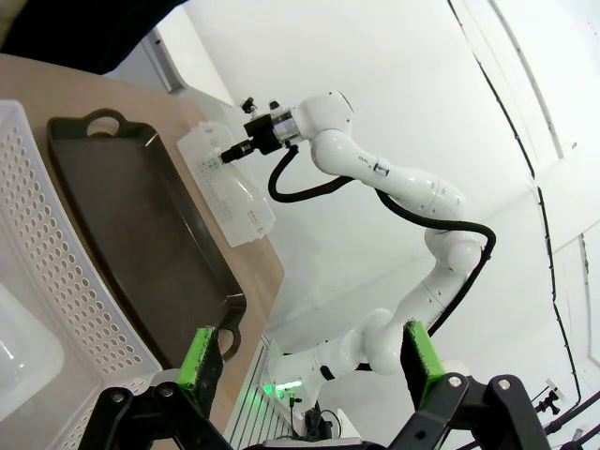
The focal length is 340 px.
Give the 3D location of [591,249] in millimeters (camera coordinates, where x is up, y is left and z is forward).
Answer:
(-119, -1730, 1481)

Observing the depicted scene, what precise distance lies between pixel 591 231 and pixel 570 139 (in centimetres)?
56.5

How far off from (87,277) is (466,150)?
156.0cm

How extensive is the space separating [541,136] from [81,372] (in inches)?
75.41

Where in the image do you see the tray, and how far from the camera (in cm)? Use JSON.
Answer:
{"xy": [142, 226], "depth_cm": 45.6}

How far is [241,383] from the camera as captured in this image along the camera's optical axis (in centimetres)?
50.4

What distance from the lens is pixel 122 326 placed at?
261 millimetres

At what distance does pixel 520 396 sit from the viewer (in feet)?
0.257

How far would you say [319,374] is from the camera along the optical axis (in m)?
1.020

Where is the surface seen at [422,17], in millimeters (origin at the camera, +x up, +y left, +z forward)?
(964, -558, 1264)

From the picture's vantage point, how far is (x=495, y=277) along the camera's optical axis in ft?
5.149

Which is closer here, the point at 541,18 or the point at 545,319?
the point at 541,18

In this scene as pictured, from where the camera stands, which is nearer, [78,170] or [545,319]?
[78,170]

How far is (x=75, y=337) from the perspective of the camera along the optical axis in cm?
26.7

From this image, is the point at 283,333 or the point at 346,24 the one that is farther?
the point at 283,333

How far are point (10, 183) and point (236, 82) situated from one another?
130.1 centimetres

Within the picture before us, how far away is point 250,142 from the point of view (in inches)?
29.46

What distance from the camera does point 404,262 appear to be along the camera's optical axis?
1.585 m
